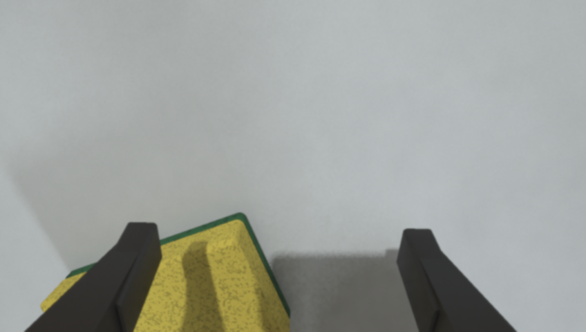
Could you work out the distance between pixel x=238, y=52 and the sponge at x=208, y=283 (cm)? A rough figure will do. Approx. 9 centimetres
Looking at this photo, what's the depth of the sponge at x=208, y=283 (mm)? Approx. 157 millimetres
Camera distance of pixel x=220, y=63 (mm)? Approx. 154 millimetres
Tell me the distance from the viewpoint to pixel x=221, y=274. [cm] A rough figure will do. Approx. 16 centimetres
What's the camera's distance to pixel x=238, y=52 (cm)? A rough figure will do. Approx. 15 centimetres
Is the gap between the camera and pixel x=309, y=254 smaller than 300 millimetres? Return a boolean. True
